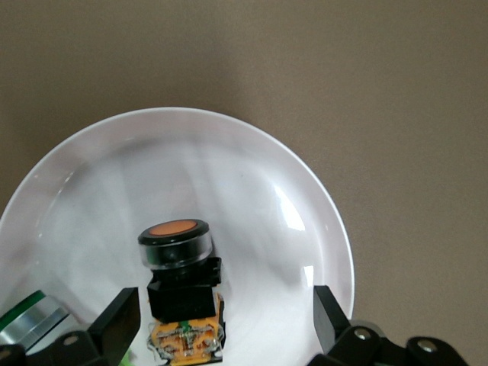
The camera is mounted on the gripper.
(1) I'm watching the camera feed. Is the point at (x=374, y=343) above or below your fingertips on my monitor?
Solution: Below.
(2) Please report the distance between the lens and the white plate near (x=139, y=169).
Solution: 0.154 metres.
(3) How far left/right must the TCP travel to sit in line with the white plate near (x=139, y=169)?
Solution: 0.045 metres to the left.
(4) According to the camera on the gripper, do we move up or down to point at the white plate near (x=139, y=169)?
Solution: Up.
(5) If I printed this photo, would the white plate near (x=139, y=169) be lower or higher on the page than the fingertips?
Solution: Higher.
